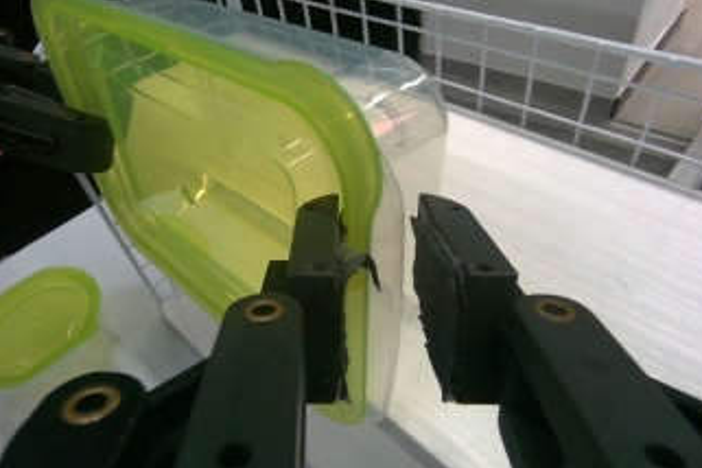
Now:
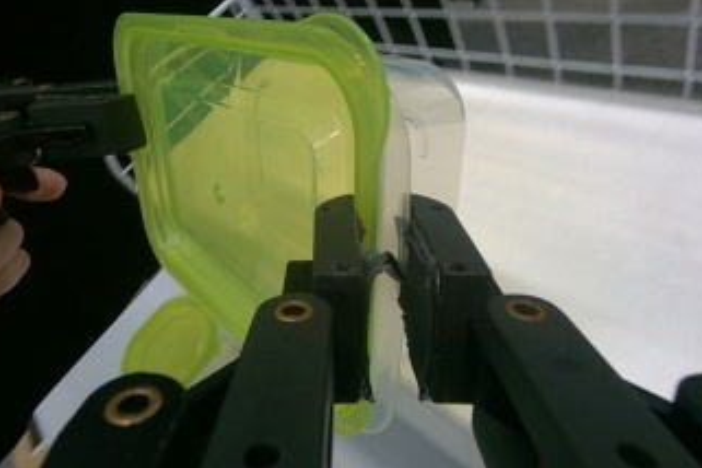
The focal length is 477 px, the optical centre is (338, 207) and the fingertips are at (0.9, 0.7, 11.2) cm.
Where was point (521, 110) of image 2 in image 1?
[485, 143]
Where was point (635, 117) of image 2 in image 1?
[587, 170]
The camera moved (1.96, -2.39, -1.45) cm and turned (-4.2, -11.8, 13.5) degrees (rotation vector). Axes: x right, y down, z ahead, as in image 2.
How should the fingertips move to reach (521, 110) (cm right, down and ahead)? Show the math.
Same point in image 1: (485, 143)
Lens distortion: small
Corrected for the turn = (485, 143) rotated by (4.2, 11.8, -13.5) degrees = (578, 51)
Shift in y = 51 − 110 = -59 px
Pixels from centre = 51 − 207 = -156 px
Depth = (focal length × move down − pixels from centre × move ahead) / shift = (477 × (-2.39) − (-156) × (-1.45)) / (-59) = (-1140.03 − 226.2) / (-59) = -1366.23 / (-59) = 23.2 cm
Right of the camera = (x − centre x) × depth / focal length = (521 − 338) × 23.2 / 477 = 8.9 cm
Down from the camera = (y − centre y) × depth / focal length = (110 − 207) × 23.2 / 477 = -4.7 cm
From the fingertips = (right, down, depth) − fingertips = (8.9, -4.7, 23.2) − (0.9, 0.7, 11.2) = (8.0, -5.4, 12.0) cm
Between the fingers? no
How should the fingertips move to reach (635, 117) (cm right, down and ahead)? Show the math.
Same point in image 1: (587, 170)
Lens distortion: small
Corrected for the turn = (587, 170) rotated by (4.2, 11.8, -13.5) degrees = (710, 48)
Shift in x = 710 − 635 = 75 px
Pixels from centre = 710 − 338 = 372 px
Depth = (focal length × move right − pixels from centre × move ahead) / shift = (477 × 1.96 − 372 × (-1.45)) / 75 = (934.92 − (-539.4)) / 75 = 1474.32 / 75 = 19.7 cm
Right of the camera = (x − centre x) × depth / focal length = (635 − 338) × 19.7 / 477 = 12.3 cm
Down from the camera = (y − centre y) × depth / focal length = (117 − 207) × 19.7 / 477 = -3.7 cm
From the fingertips = (right, down, depth) − fingertips = (12.3, -3.7, 19.7) − (0.9, 0.7, 11.2) = (11.4, -4.4, 8.5) cm
Between the fingers? no
